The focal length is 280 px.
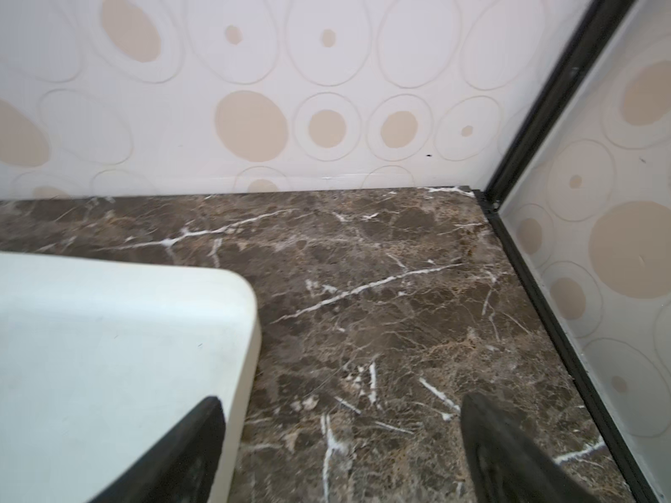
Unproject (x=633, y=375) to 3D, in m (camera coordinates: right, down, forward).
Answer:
(0.349, 0.136, 0.320)

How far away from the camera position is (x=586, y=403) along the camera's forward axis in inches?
12.47

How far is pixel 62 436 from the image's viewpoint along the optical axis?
0.275 meters

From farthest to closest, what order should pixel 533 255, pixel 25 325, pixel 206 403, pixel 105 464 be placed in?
pixel 533 255, pixel 25 325, pixel 105 464, pixel 206 403

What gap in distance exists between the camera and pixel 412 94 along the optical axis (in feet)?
1.303

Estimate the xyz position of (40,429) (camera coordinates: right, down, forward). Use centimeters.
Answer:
(-27.9, 15.8, 27.7)

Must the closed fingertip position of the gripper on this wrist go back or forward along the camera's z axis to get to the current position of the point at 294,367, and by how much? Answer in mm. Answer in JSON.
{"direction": "forward", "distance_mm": 226}

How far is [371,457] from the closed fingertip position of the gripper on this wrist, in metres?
0.229

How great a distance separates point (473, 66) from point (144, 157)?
49.4 centimetres

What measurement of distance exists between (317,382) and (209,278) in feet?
0.515

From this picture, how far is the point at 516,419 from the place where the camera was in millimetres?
294

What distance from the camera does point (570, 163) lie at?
38.9cm

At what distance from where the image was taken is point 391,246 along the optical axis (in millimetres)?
421

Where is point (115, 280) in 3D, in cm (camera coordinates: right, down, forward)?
(-24.1, 3.0, 31.7)

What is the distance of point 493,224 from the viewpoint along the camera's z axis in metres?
0.465

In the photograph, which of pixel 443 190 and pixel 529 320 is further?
pixel 443 190

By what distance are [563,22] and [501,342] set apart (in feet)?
1.263

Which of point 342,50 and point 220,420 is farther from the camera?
point 342,50

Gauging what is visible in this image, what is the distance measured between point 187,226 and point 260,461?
1.023 feet

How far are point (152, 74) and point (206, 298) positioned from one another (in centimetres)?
27.1

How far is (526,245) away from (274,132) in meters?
0.448

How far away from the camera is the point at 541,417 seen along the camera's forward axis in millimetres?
295

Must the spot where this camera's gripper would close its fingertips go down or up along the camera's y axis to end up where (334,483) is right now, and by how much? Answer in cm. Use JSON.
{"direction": "down", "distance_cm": 15.1}

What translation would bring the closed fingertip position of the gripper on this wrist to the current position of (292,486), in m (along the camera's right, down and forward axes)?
(-0.041, 0.152, 0.166)

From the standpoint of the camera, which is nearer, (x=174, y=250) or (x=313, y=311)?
(x=313, y=311)

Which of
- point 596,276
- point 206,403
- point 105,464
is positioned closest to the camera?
point 206,403

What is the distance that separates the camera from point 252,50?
34.7 centimetres
